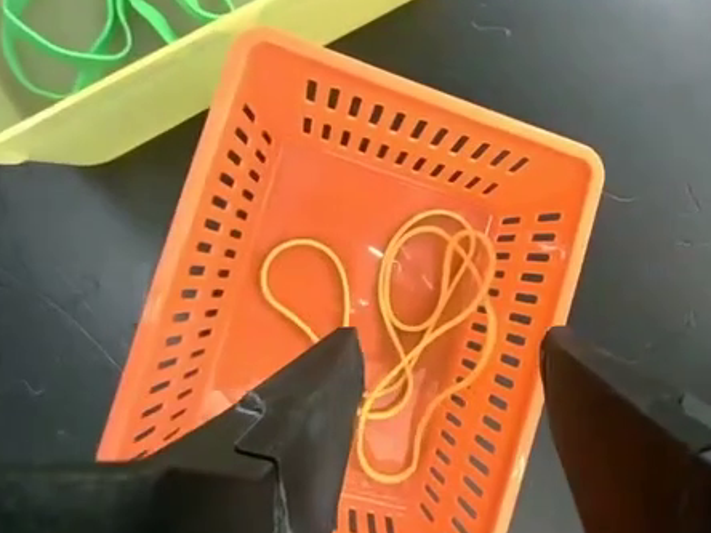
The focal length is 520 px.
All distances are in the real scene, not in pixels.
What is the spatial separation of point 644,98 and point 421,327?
0.467ft

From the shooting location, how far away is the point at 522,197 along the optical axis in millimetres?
186

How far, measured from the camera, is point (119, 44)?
0.198 metres

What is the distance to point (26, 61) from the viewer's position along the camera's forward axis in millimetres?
195

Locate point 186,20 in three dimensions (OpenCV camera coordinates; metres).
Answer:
(-0.062, -0.091, 0.200)

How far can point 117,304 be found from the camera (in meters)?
0.201

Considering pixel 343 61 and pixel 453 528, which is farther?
pixel 453 528

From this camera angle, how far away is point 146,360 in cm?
14.7

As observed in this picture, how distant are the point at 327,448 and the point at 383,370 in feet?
0.418

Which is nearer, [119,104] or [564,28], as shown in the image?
[119,104]

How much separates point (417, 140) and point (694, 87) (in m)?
0.145

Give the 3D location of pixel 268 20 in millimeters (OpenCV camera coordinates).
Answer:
(-24, -69, 149)

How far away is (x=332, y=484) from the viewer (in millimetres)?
82

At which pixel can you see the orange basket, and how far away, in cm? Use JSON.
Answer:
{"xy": [380, 308], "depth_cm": 20.4}

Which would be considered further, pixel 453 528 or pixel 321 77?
pixel 453 528

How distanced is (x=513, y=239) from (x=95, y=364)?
0.161m

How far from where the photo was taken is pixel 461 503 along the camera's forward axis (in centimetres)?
17.8

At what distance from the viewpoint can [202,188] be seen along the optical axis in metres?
0.147
